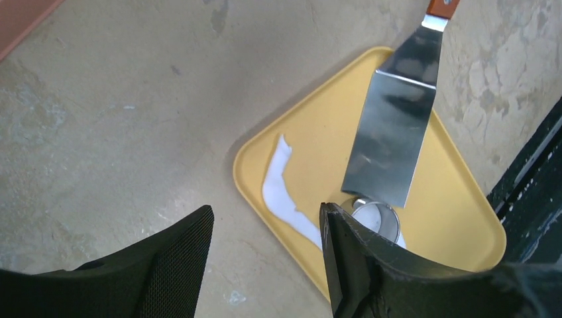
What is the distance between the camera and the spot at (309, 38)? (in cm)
Around 29 cm.
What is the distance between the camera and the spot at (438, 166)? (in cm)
Around 33 cm.
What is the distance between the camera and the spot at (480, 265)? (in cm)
Around 36 cm.
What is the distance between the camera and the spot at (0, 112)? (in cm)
Around 23 cm.
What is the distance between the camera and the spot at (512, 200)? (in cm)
Around 37 cm.
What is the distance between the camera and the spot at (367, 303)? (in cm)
Around 8 cm.
